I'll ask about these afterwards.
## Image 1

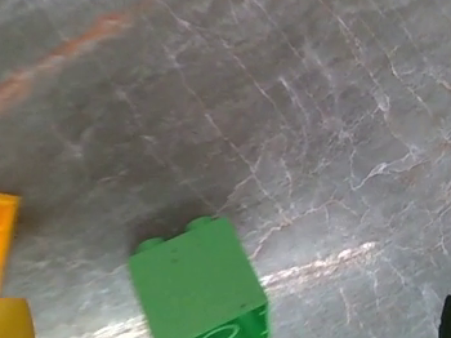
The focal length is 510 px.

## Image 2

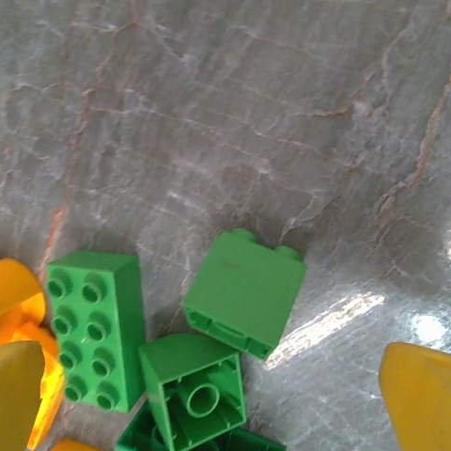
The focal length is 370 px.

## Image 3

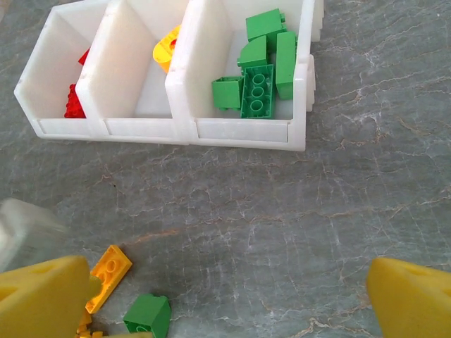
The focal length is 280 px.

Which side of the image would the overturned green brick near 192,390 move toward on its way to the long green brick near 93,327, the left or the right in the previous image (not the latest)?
left
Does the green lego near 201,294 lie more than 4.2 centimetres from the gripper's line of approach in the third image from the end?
no
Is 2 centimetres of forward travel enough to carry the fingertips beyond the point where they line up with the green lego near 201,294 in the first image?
no
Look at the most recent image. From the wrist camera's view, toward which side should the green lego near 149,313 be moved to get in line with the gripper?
right
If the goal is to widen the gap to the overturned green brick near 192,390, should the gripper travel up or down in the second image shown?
up
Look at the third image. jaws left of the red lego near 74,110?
no
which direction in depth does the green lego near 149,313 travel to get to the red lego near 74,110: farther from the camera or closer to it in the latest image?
farther
